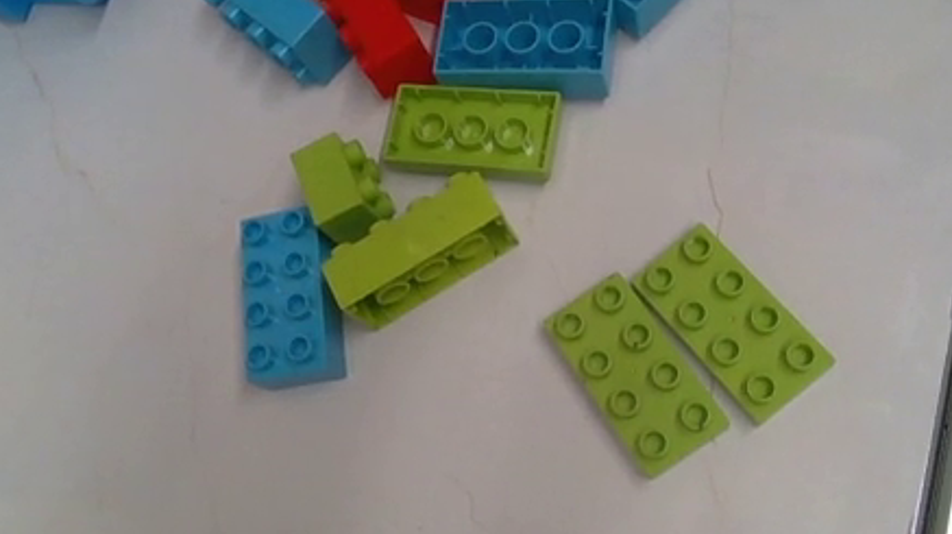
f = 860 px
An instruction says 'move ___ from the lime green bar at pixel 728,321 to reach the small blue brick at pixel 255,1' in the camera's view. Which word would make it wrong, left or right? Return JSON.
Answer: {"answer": "right"}
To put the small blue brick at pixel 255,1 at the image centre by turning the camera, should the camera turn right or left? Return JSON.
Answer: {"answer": "left"}
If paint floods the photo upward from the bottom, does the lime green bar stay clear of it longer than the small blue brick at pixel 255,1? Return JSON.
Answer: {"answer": "no"}
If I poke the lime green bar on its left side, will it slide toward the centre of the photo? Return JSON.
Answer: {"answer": "no"}
